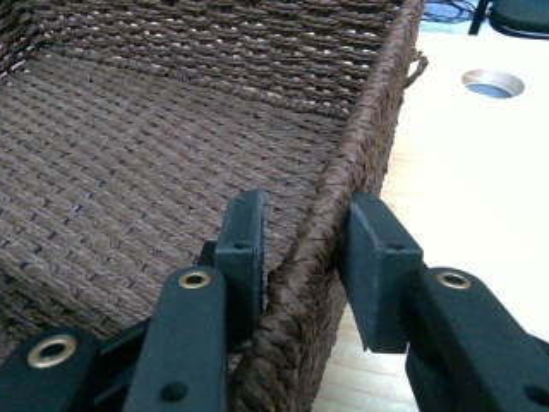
Query: Is pixel (96, 74) nearer the camera than pixel (326, 95), or is it the reverse? Use a full sentence.
Result: Of pixel (96, 74) and pixel (326, 95), nearest the camera position is pixel (326, 95).
Query: Compute the depth of pixel (144, 237) in camera coordinates. Use a full sentence.
Result: From the viewpoint of this photo, pixel (144, 237) is 0.234 m away.
Query: How far does the camera sit from pixel (357, 127)? Use a full sentence.
Result: Pixel (357, 127) has a depth from the camera of 0.103 m.
Query: distance camera pixel (42, 148)
Use a full sentence.
Result: Pixel (42, 148) is at a depth of 0.293 m.
Query: Estimate the camera's range to pixel (424, 306). Use a full sentence.
Result: From where the picture was taken, pixel (424, 306) is about 0.067 m away.
Query: depth from camera for pixel (132, 227)
Use a full sentence.
Result: From the lens, pixel (132, 227) is about 0.240 m away.
Query: Can you estimate how far pixel (42, 148) is from pixel (132, 227)? Use a full sentence.
Result: The straight-line distance between pixel (132, 227) and pixel (42, 148) is 0.124 m.
Query: How long would a straight line from pixel (326, 95) to pixel (144, 237) be? Use a full sentence.
Result: The distance of pixel (326, 95) from pixel (144, 237) is about 0.171 m.
